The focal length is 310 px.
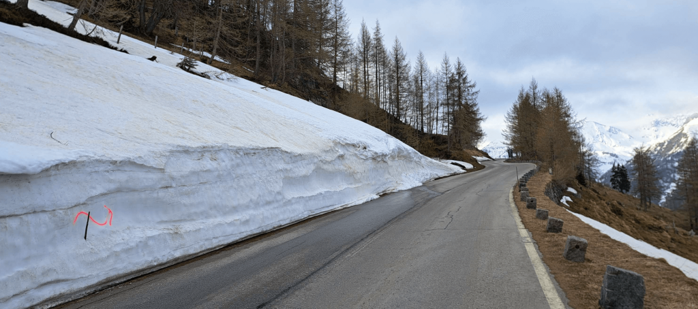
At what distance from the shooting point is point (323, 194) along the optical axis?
1051cm

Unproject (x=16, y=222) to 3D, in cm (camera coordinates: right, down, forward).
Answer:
(-411, 84, 385)

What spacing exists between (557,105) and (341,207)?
3936cm

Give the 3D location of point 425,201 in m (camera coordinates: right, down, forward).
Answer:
(2.84, 1.77, 11.65)

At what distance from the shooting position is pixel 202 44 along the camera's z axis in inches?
1347

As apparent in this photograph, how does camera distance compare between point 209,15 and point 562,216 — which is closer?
point 562,216

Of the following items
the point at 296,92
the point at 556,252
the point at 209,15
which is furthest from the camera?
the point at 209,15

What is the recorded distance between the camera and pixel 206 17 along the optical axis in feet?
104

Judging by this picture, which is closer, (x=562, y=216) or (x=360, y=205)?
(x=562, y=216)

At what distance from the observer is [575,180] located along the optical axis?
34281 mm

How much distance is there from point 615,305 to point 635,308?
0.18m

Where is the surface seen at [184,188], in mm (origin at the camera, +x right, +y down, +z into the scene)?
(-3310, 692, 6258)

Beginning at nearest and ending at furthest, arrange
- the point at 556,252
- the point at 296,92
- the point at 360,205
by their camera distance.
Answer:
the point at 556,252 → the point at 360,205 → the point at 296,92

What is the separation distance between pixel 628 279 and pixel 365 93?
35.4m

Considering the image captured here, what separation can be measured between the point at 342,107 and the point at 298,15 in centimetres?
1044

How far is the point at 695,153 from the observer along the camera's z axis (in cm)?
5050

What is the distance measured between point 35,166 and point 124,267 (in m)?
1.84

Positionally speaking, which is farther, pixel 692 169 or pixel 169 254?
pixel 692 169

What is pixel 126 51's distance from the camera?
1714cm

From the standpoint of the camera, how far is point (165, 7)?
31891mm

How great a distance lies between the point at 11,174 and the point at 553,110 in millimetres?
39176

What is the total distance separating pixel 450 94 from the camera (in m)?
44.6

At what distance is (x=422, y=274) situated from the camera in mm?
4305
